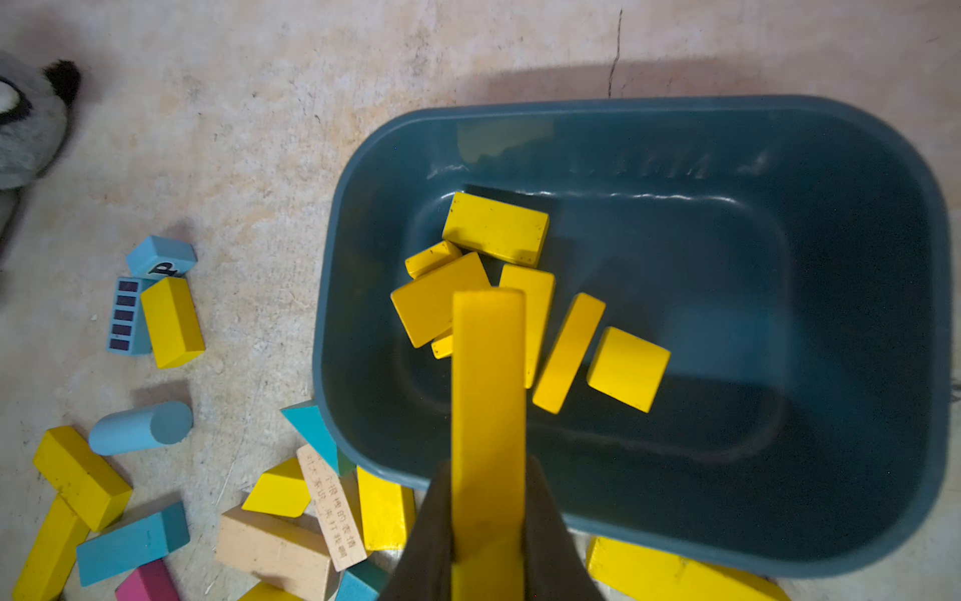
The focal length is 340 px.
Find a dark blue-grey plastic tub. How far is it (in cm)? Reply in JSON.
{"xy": [749, 224], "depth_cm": 18.1}
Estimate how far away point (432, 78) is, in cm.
24.0
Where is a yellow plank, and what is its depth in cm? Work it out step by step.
Position in the image: (488, 399)
Endpoints: (452, 444), (524, 444)
Apparent size = 524 − 452 = 72 px
Actual size ≈ 1.7 cm
Distance = focal length × actual size / apparent size = 340 × 1.7 / 72 = 8.0 cm
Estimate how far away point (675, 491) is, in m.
0.15
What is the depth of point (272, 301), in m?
0.26
